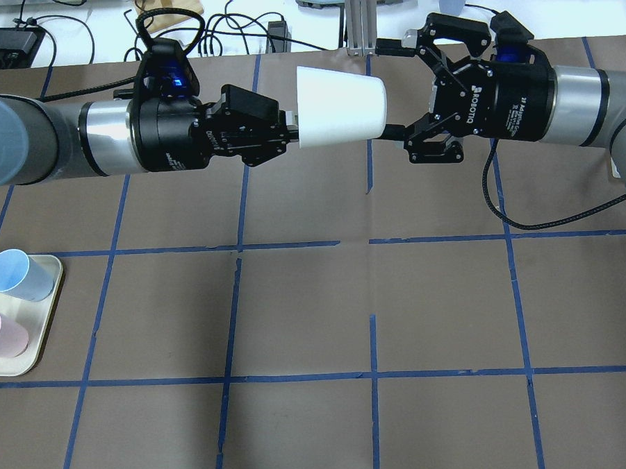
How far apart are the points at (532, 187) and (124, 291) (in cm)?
77.2
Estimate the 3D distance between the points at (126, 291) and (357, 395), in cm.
45.5
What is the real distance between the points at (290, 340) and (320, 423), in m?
0.14
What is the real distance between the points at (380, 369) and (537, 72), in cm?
51.0
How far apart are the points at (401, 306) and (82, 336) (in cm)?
55.5
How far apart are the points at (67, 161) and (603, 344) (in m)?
0.79
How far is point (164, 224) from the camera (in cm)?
92.5
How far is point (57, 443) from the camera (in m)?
0.77
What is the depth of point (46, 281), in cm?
85.7
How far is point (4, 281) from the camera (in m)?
0.84
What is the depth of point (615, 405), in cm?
74.7
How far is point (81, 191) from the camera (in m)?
0.97
